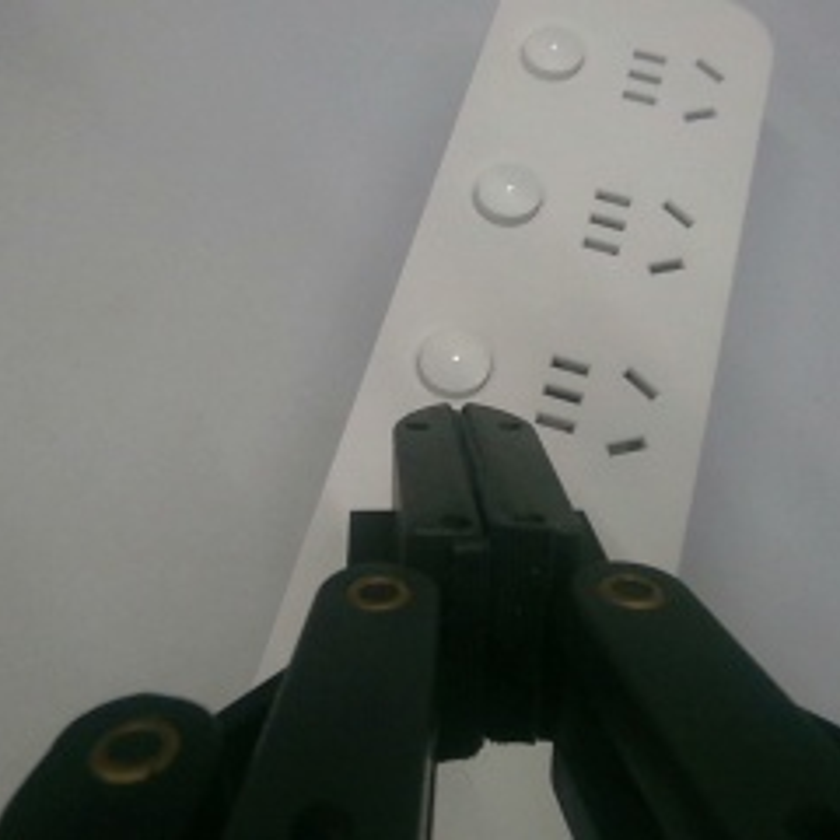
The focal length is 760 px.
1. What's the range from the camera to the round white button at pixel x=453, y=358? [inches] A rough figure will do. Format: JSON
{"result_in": 6}
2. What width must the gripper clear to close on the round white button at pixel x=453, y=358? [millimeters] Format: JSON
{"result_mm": 15}
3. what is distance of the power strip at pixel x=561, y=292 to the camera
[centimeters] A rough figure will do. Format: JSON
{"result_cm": 16}
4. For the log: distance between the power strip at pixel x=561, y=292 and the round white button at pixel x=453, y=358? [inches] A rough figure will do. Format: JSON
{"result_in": 1}
